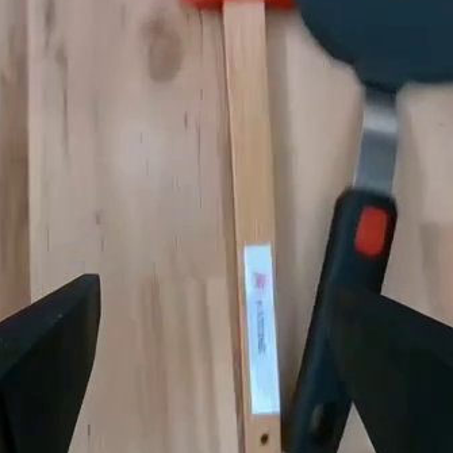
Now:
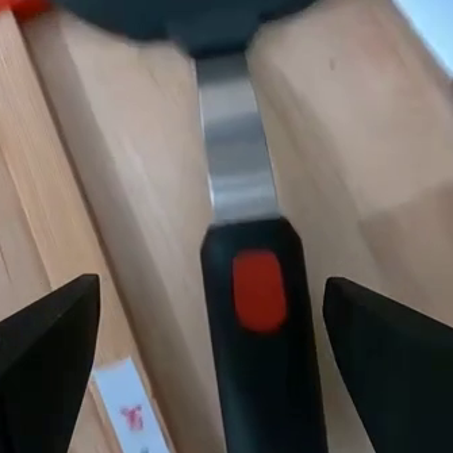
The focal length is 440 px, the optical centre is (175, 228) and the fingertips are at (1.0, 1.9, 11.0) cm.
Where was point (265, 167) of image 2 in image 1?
[391, 168]
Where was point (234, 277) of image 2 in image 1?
[360, 219]
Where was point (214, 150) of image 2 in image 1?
[364, 146]
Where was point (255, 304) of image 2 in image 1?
[367, 238]
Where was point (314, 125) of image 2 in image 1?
[419, 156]
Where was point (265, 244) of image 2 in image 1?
[384, 208]
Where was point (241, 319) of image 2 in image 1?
[356, 243]
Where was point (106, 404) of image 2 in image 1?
[245, 267]
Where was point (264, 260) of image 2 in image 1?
[381, 216]
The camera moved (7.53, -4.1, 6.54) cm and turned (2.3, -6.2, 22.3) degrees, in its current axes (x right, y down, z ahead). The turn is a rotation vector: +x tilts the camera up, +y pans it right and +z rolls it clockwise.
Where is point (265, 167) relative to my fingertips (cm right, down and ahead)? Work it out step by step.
In image 1: (391, 168)
Lens distortion: small
Without the rotation = (391, 168) rotated by (-2.3, 6.2, -22.3) degrees = (412, 92)
Disparity in x = 412 - 265 = 147 px
Pixels from centre = 412 - 175 = 237 px
Depth = (focal length × move right - pixels from centre × move ahead) / disparity = (440 × 7.53 - 237 × 6.54) / 147 = (3313.2 - 1549.98) / 147 = 1763.22 / 147 = 12.0 cm
Right of the camera = (x - centre x) × depth / focal length = (265 - 175) × 12.0 / 440 = 2.5 cm
Down from the camera = (y - centre y) × depth / focal length = (167 - 228) × 12.0 / 440 = -1.7 cm
From the fingertips = (right, down, depth) - fingertips = (2.5, -1.7, 12.0) - (1.0, 1.9, 11.0) = (1.5, -3.6, 1.0) cm
Would the fingertips close on that exact spot? no
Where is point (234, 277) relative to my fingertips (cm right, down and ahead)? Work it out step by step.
In image 1: (360, 219)
Lens distortion: small
Without the rotation = (360, 219) rotated by (-2.3, 6.2, -22.3) degrees = (402, 154)
Disparity in x = 402 - 234 = 168 px
Pixels from centre = 402 - 175 = 227 px
Depth = (focal length × move right - pixels from centre × move ahead) / disparity = (440 × 7.53 - 227 × 6.54) / 168 = (3313.2 - 1484.58) / 168 = 1828.62 / 168 = 10.9 cm
Right of the camera = (x - centre x) × depth / focal length = (234 - 175) × 10.9 / 440 = 1.5 cm
Down from the camera = (y - centre y) × depth / focal length = (277 - 228) × 10.9 / 440 = 1.2 cm
From the fingertips = (right, down, depth) - fingertips = (1.5, 1.2, 10.9) - (1.0, 1.9, 11.0) = (0.5, -0.7, -0.1) cm
Would the fingertips close on that exact spot? yes
